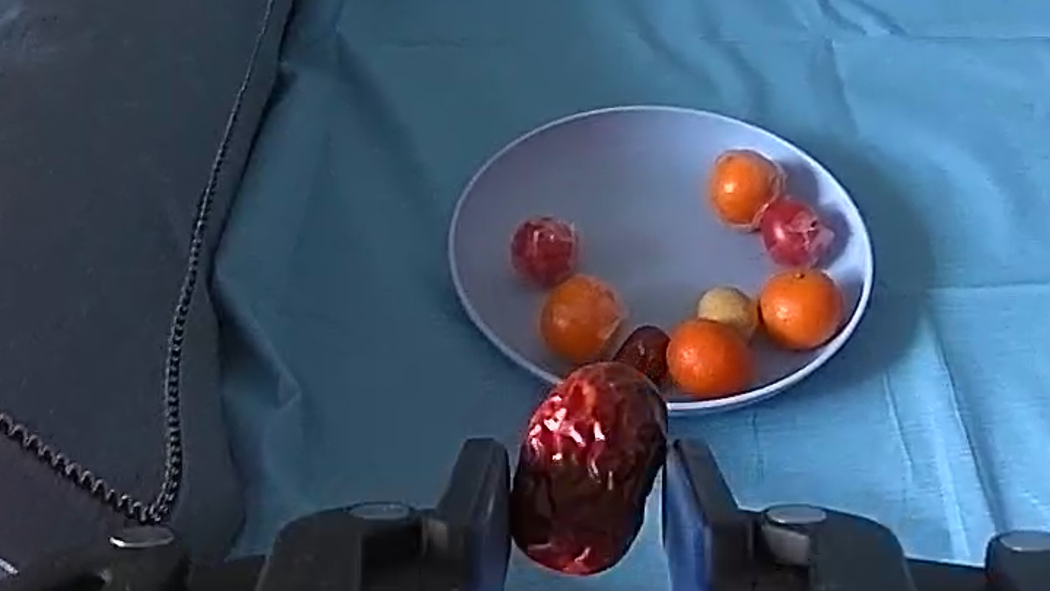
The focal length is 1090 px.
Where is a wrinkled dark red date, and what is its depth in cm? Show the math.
Position in the image: (601, 429)
Edges: (552, 570), (621, 364)
Apparent span = √((621 - 552)² + (570 - 364)²) = 217 px
Real span ≈ 3.1 cm
Distance = focal length · real span / apparent span = 1090 · 3.1 / 217 = 15.6 cm
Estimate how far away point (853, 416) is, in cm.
46.0
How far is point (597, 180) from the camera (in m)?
0.559
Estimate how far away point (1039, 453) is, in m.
0.442
